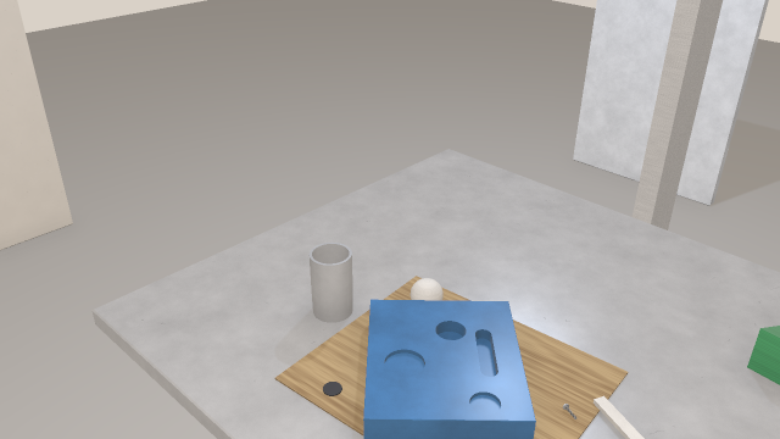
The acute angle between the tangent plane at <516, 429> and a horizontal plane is 90°.
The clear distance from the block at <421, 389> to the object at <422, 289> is 0.9 cm.
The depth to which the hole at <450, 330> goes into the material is 1.6 cm.
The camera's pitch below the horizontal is 30°.
